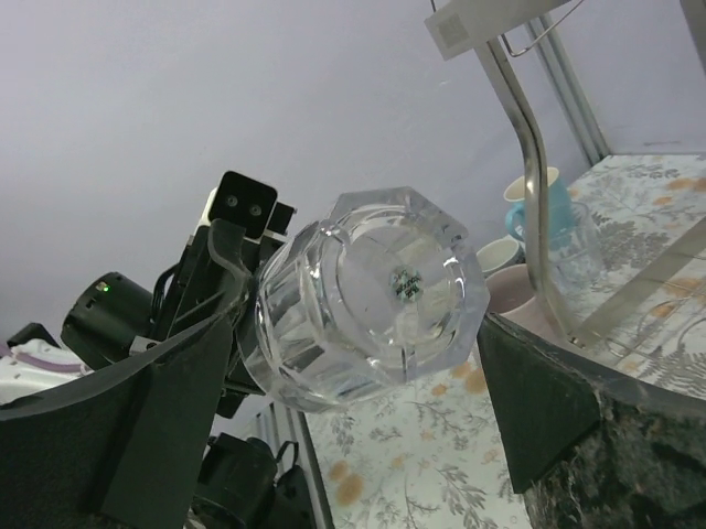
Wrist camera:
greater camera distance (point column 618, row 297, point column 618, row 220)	Point column 618, row 220.
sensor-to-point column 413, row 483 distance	46.2 cm.
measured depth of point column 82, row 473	6.9 cm.
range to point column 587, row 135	79.7 cm.
